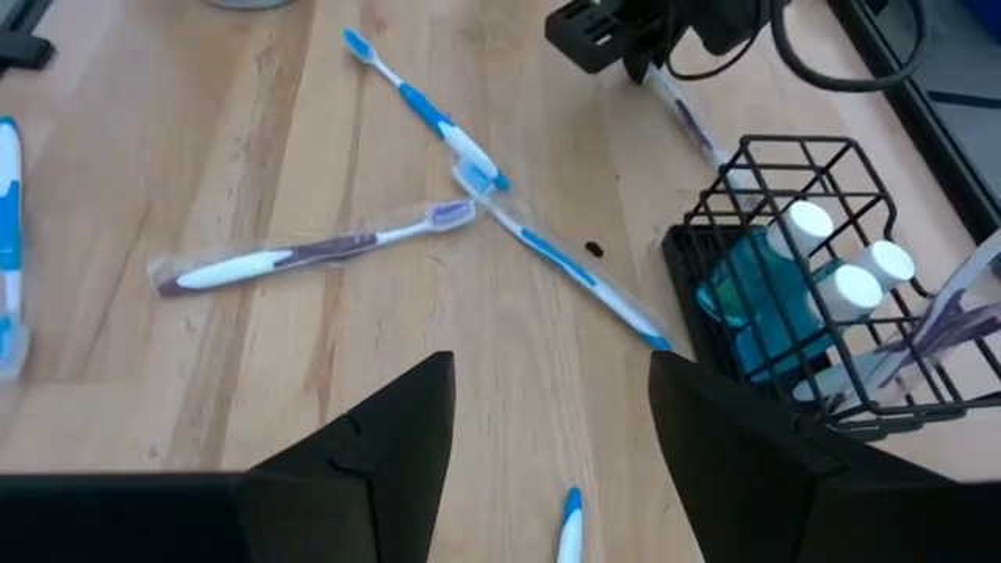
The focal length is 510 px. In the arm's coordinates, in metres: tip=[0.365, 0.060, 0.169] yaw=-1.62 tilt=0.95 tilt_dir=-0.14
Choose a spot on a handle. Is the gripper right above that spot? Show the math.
Handle: pixel (684, 113)
Going straight down, the gripper lands at: (481, 508)
Error right in the image: about 0.160 m
Error up in the image: about 0.305 m
Image right, in the arm's axes = (cos(yaw), sin(yaw)) = (cos(-1.62), sin(-1.62)) = (-0.049, -0.999)
Image up, in the arm's axes = (-sin(yaw), cos(yaw)) = (0.999, -0.049)
Move = error right * image right + error up * image up = 0.160 * (-0.049, -0.999) + 0.305 * (0.999, -0.049) = (0.297, -0.175) m
Target = tip + move = (0.365, 0.060) + (0.297, -0.175) = (0.662, -0.115) m
Length of the move = sqrt(0.297^2 + (-0.175)^2) = 0.345 m
Lined up (within 0.02 m)? 0.345 >= 0.02, so no
